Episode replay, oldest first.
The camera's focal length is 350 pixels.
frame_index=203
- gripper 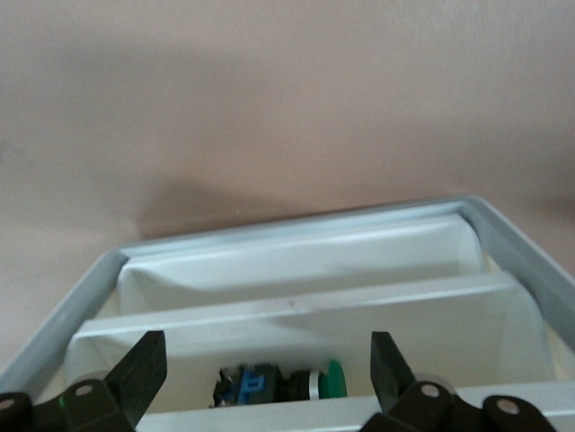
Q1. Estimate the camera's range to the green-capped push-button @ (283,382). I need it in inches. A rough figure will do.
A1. Roughly 8 in from the viewpoint.

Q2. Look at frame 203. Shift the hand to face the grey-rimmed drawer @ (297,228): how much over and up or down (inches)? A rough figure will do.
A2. Translate 1 in right and 2 in up.

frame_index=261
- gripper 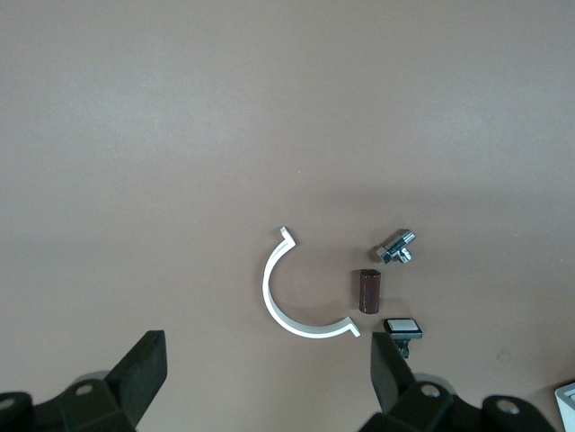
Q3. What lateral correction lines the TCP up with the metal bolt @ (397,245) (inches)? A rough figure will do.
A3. Probably 6 in right.

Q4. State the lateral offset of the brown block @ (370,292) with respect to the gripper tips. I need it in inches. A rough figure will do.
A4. Something like 5 in right.

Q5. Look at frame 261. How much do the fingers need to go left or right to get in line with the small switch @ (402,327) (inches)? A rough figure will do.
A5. 7 in right, approximately.

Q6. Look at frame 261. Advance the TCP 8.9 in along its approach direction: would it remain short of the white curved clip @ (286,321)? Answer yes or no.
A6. Yes

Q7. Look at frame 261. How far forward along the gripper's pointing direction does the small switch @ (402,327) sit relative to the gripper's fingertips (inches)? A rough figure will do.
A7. 14 in in the pointing direction.

